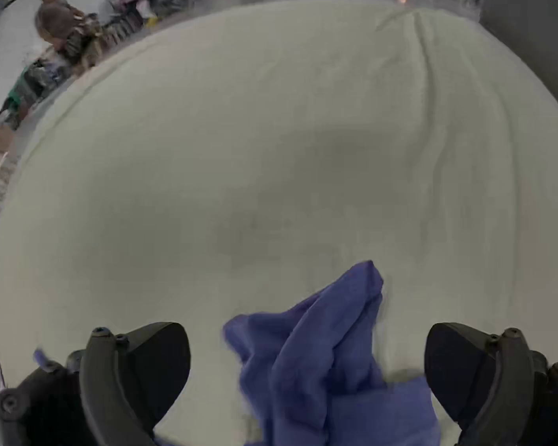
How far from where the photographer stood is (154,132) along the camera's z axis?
27.4 cm

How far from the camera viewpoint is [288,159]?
0.213 meters

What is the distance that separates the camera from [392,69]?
24.6 centimetres

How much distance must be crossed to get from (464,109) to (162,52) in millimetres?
662

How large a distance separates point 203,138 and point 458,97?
34.9 centimetres

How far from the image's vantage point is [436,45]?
0.268 metres

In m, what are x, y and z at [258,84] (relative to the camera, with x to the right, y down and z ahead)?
(-0.033, -0.189, 0.270)

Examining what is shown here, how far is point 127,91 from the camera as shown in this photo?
14.27 inches

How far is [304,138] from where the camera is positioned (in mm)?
219

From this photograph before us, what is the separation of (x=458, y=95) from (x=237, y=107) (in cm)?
31.2

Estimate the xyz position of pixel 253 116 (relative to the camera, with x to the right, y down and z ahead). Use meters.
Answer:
(-0.032, -0.125, 0.245)

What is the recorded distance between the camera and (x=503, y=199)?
0.152 metres

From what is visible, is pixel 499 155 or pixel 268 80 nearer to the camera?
pixel 499 155

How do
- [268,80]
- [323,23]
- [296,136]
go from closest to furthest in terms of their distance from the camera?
[296,136]
[268,80]
[323,23]

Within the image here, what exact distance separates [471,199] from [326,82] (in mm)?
225

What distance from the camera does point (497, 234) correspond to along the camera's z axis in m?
0.144

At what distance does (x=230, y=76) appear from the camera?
29.3cm

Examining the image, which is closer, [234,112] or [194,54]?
[234,112]

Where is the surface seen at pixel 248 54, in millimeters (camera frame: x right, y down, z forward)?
(-62, -290, 316)

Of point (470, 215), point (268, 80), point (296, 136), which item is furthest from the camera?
point (268, 80)

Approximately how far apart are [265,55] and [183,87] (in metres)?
0.145

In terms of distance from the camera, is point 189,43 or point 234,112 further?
point 189,43

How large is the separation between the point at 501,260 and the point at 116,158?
0.490 m
